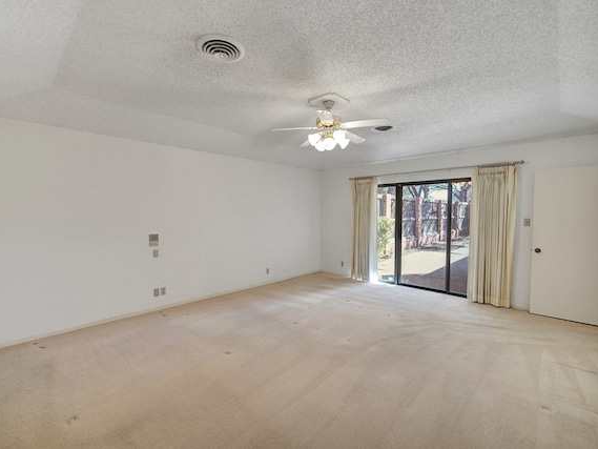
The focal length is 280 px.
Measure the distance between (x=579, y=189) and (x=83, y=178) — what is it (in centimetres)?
648

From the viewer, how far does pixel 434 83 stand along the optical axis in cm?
250

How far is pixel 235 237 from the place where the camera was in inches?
210

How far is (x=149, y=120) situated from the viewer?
11.5ft

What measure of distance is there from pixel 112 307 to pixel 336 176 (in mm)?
5019

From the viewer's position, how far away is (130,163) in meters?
3.98

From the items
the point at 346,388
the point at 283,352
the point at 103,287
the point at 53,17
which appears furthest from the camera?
the point at 103,287

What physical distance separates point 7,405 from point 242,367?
1.79 meters

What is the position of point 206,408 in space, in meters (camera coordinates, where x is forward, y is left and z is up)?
(2.15, 0.70, -1.40)

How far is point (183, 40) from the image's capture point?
1887 mm

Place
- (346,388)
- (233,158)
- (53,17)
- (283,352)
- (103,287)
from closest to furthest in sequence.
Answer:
(53,17)
(346,388)
(283,352)
(103,287)
(233,158)

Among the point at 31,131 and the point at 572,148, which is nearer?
the point at 31,131

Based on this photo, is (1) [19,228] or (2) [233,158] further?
(2) [233,158]

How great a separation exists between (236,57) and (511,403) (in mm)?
3366

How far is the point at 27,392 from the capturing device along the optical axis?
2.33 meters

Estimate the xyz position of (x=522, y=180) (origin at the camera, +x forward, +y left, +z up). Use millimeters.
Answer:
(4290, -3417, 674)

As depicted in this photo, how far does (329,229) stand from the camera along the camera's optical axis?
6.90 m

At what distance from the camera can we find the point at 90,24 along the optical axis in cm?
174

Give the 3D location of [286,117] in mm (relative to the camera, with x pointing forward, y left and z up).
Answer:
(3397, 151, 1293)

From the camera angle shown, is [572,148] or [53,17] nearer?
[53,17]

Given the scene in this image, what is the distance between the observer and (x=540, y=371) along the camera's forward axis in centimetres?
262

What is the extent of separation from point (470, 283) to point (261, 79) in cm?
456

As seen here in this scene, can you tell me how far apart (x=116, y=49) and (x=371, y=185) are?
4876 mm
